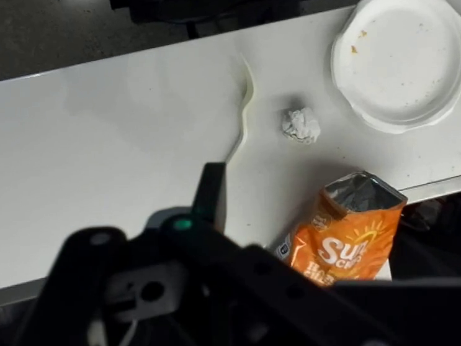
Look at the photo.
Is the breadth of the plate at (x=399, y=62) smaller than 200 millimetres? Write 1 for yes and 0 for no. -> 1
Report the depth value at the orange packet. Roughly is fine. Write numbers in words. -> Four hundred eleven millimetres.
